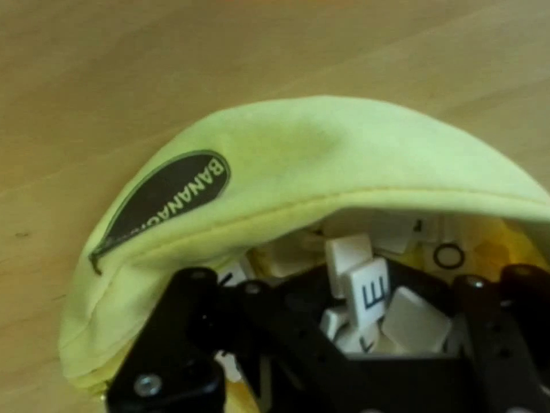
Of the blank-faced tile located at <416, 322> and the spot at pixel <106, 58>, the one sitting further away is the spot at pixel <106, 58>.
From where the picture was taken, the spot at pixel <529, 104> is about 15.7 cm away.
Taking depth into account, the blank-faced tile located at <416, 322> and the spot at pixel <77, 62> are 13.6 cm apart.
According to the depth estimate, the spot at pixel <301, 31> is 14.4 cm from the camera.
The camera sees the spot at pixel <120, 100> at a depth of 15.0 cm.
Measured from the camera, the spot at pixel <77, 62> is 14.5 cm away.
